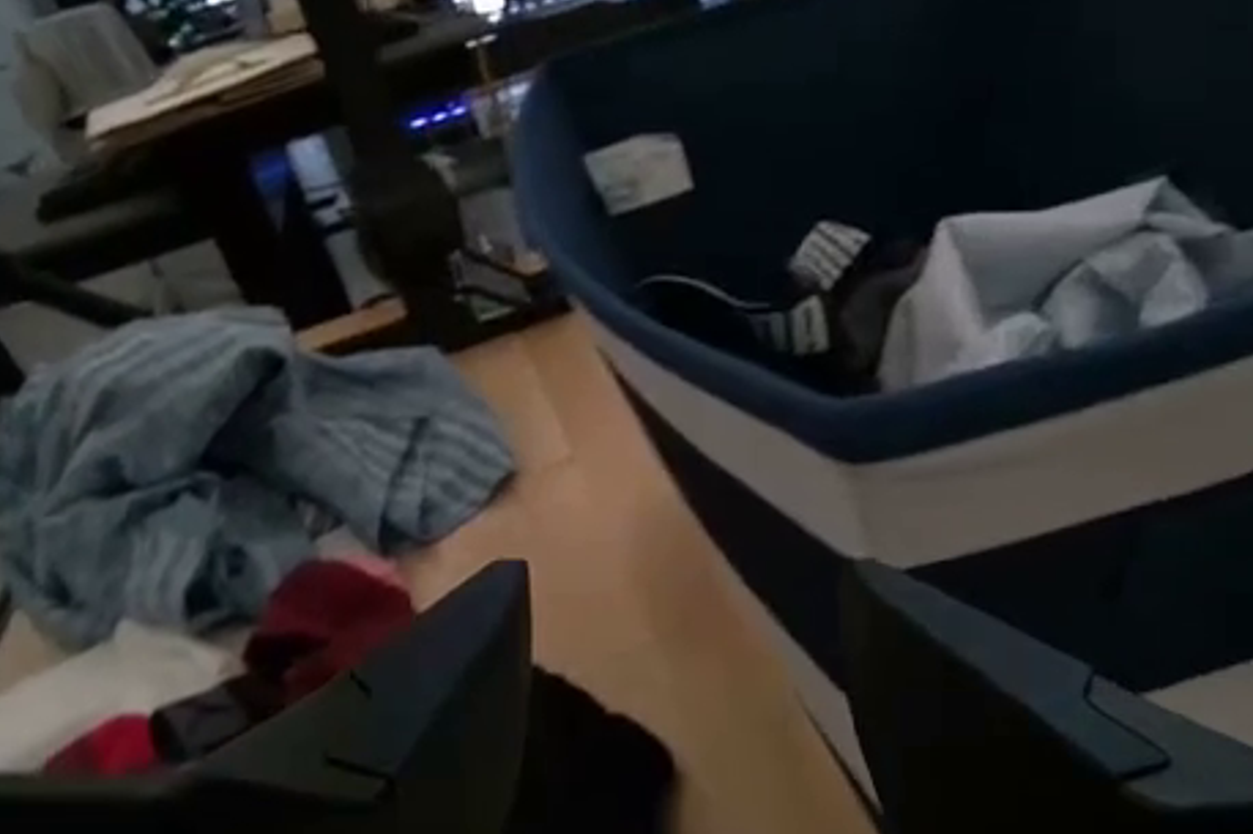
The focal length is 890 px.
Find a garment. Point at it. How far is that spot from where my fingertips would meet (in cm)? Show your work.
Where the fingertips would meet: at (679, 597), depth ≈ 10.9 cm
Garment: at (192, 449), depth ≈ 52.3 cm
Ahead = object depth - fingertip depth = 52.3 - 10.9 = 41.4 cm
Right of the fingertips ≈ -24.7 cm
Down from the fingertips ≈ -1.6 cm
Distance = sqrt(ahead^2 + right^2 + down^2) = sqrt(41.4^2 + (-24.7)^2 + (-1.6)^2) = 48.2 cm
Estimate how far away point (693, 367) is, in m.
0.166
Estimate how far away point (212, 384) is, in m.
0.529
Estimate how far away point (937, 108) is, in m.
0.491
